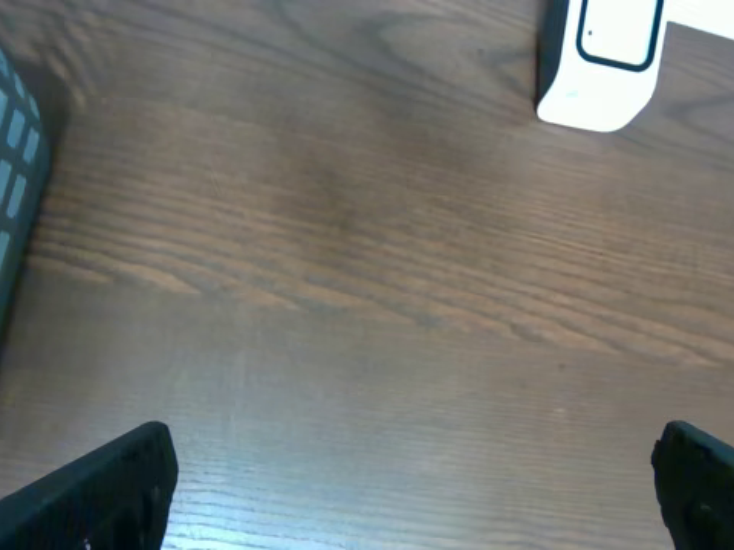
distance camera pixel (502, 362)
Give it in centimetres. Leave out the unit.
39.5
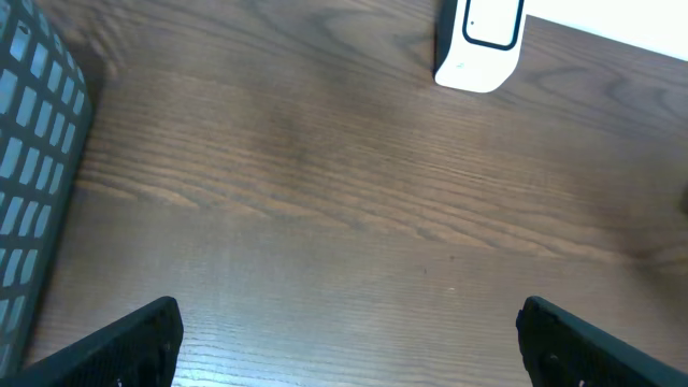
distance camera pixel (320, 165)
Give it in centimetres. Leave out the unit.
40.0
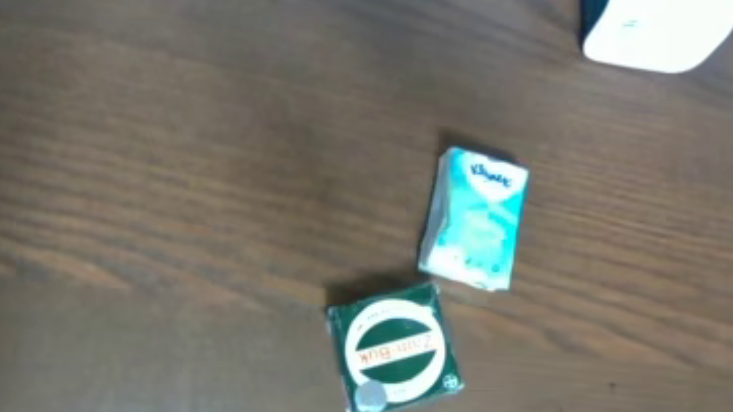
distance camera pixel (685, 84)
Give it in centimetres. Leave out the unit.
46.6
